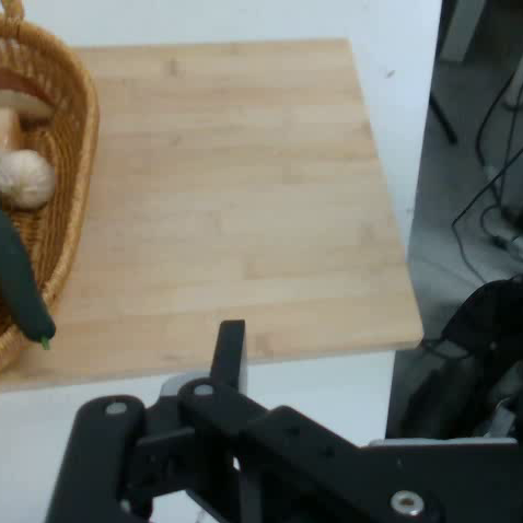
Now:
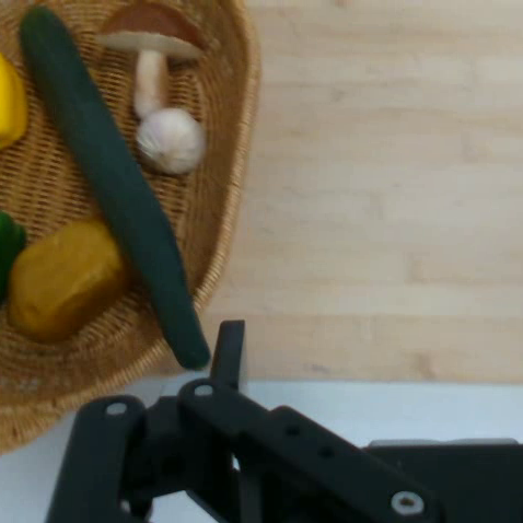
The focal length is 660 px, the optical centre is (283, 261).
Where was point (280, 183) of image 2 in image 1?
[128, 211]
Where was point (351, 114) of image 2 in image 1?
[188, 154]
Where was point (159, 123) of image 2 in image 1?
[10, 161]
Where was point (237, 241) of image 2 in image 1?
[91, 260]
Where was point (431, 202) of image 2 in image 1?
[260, 216]
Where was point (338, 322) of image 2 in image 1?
[186, 318]
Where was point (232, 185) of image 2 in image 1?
[75, 199]
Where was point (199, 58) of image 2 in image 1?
[50, 116]
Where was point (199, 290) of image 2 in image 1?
[47, 283]
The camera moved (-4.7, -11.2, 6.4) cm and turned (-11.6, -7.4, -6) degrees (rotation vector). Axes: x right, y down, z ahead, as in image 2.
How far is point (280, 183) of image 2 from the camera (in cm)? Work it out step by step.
In image 1: (128, 211)
Lens distortion: small
With the camera's turn undone = (128, 211) rotated by (11.6, 7.4, 6) degrees = (225, 63)
Disparity in y = 63 - 183 = -120 px
Pixels from centre = 63 - 261 = -198 px
Depth = (focal length × move down - pixels from centre × move ahead) / disparity = (660 × (-11.2) - (-198) × 6.4) / (-120) = (-7392 - (-1267.2)) / (-120) = -6124.8 / (-120) = 51.0 cm
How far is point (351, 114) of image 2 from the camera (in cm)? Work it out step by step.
In image 1: (188, 154)
Lens distortion: small
With the camera's turn undone = (188, 154) rotated by (11.6, 7.4, 6) degrees = (291, 6)
Disparity in y = 6 - 114 = -108 px
Pixels from centre = 6 - 261 = -255 px
Depth = (focal length × move down - pixels from centre × move ahead) / disparity = (660 × (-11.2) - (-255) × 6.4) / (-108) = (-7392 - (-1632)) / (-108) = -5760 / (-108) = 53.3 cm
